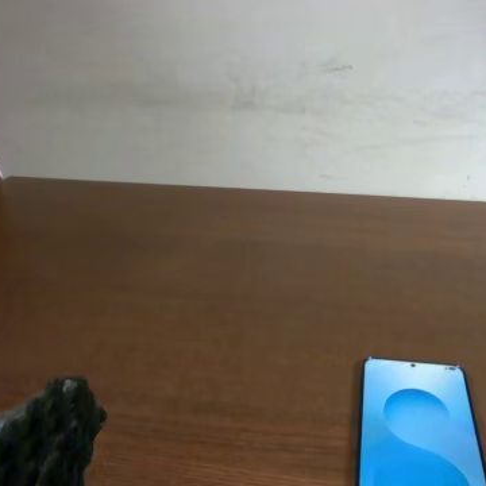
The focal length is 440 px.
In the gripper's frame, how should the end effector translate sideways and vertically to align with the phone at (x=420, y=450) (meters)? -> right by 0.071 meters, down by 0.160 meters
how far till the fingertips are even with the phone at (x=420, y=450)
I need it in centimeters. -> 11.5 centimeters
